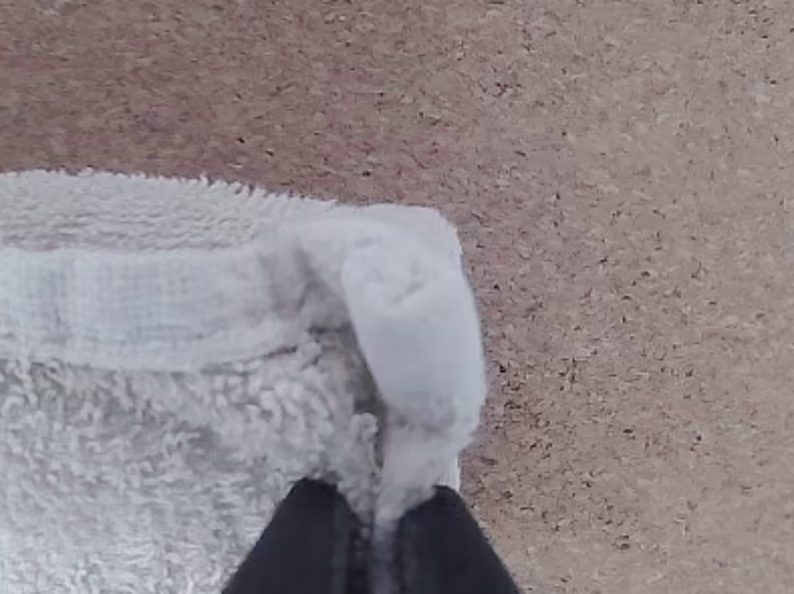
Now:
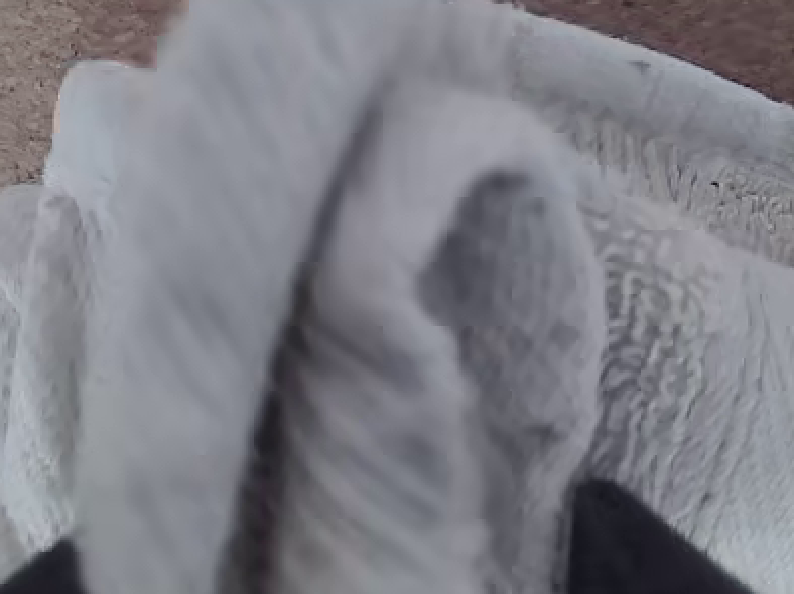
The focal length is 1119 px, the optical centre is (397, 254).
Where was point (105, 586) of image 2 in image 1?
on the gripper
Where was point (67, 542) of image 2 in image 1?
on the gripper
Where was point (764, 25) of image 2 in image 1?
out of view
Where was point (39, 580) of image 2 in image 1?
on the gripper
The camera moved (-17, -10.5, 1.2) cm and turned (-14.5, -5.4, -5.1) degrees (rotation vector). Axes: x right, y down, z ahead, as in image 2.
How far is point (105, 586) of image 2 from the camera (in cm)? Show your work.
In image 1: it moves with the camera, so can't triangulate
Depth ~ 6.9 cm
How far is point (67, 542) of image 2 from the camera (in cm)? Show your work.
In image 1: it moves with the camera, so can't triangulate
Depth ~ 7.5 cm
